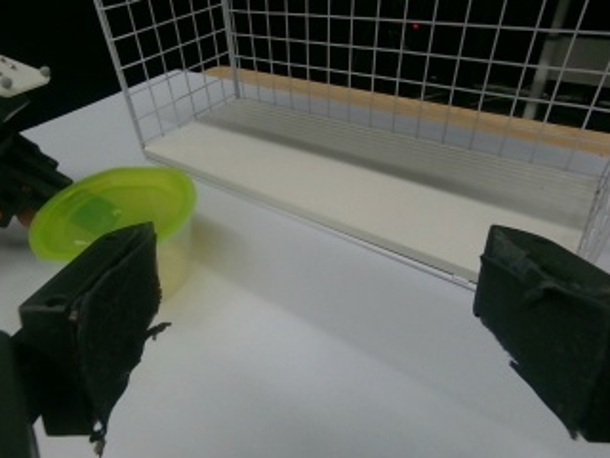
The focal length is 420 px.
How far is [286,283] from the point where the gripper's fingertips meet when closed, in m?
0.180

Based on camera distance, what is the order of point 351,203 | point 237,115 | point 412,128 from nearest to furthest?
1. point 351,203
2. point 412,128
3. point 237,115

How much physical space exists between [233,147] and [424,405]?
298 millimetres

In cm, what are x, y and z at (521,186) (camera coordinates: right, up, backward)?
(17.3, 3.5, -34.4)

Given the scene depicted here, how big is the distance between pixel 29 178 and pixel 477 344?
0.314 meters

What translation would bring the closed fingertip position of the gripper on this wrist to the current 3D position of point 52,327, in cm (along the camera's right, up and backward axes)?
(-3.9, -0.9, 5.2)

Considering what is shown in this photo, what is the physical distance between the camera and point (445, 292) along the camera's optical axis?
277 millimetres

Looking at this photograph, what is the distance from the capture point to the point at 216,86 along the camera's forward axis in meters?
0.598

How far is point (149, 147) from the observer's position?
1.410ft

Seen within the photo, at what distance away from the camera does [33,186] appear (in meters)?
0.278

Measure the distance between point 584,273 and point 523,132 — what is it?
0.415 metres

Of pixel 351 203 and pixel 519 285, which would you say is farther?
pixel 351 203

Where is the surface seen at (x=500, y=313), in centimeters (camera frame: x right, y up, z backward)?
(4.1, -1.8, -9.1)

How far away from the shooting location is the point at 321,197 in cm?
34.4

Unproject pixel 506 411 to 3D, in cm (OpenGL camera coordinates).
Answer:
(10.1, -9.2, -21.5)

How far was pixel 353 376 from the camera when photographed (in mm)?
231

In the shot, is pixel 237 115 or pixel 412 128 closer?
pixel 412 128

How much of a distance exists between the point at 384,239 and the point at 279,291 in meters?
0.084

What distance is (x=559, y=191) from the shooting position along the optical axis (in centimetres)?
33.5

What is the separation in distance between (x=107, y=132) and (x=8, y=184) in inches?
9.92

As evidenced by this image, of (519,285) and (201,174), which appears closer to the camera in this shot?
(519,285)

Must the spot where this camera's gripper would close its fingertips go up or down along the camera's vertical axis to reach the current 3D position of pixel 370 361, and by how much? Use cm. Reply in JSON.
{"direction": "down", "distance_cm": 6.9}

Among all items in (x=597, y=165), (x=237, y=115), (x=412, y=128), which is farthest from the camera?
(x=237, y=115)

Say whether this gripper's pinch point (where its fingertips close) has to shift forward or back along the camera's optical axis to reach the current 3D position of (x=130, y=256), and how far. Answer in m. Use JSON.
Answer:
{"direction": "back", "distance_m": 0.034}

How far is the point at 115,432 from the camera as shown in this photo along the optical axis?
208 mm

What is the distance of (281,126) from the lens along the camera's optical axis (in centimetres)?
45.0

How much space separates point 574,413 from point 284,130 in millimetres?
401
